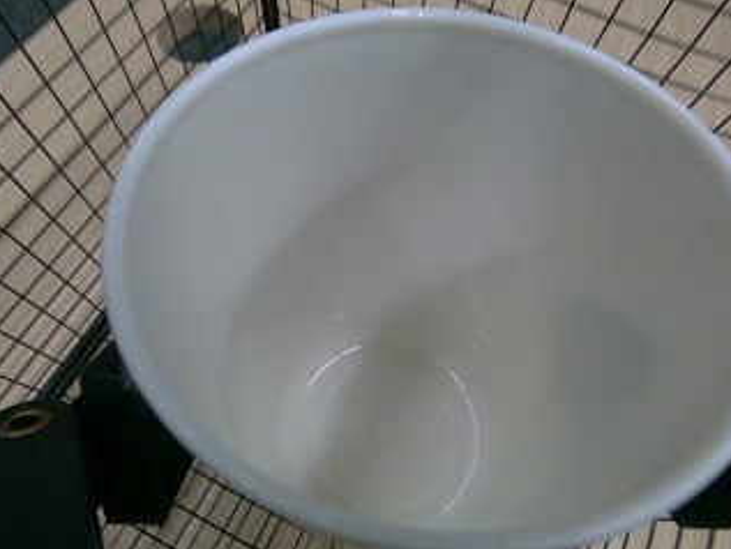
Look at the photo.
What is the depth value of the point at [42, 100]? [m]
0.269 m
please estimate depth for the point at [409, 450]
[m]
0.133 m
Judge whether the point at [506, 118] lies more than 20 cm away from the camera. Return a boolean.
false
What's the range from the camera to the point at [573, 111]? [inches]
3.4 in
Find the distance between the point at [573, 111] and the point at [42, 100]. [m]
0.289 m
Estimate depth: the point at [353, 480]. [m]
0.127 m
